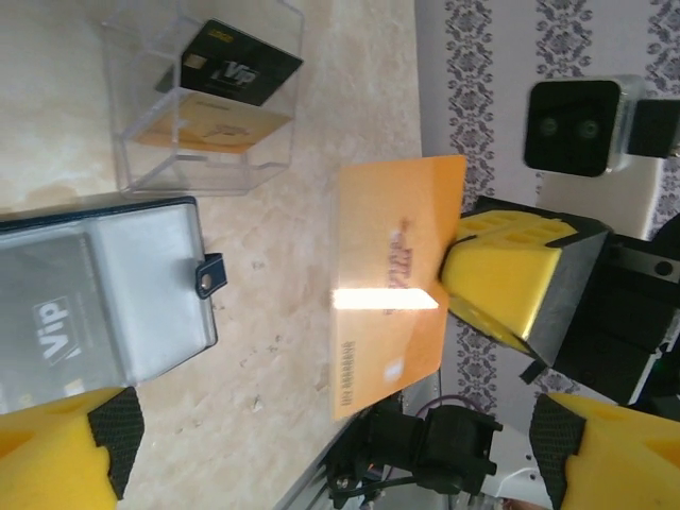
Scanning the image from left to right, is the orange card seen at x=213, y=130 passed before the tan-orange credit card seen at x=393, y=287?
yes

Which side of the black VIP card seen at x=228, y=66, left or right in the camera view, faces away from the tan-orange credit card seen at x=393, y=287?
left

